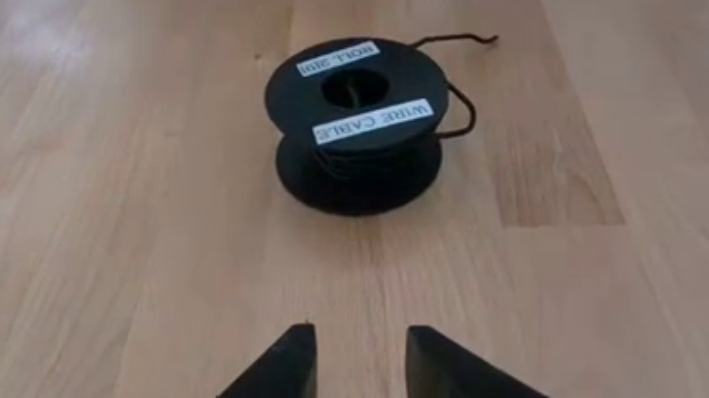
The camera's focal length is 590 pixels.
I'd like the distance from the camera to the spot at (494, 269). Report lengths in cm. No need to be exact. Roughly 21 cm from the viewpoint.
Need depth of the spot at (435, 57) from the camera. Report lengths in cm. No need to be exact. The camera is 29 cm from the spot at (435, 57).
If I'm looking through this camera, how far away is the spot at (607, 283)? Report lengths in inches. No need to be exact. 8 in, roughly.
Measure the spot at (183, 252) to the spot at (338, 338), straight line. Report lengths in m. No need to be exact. 0.07 m or so.
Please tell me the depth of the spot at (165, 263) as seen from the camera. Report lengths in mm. Roughly 213 mm from the viewpoint.
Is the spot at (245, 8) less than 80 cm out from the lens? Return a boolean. true
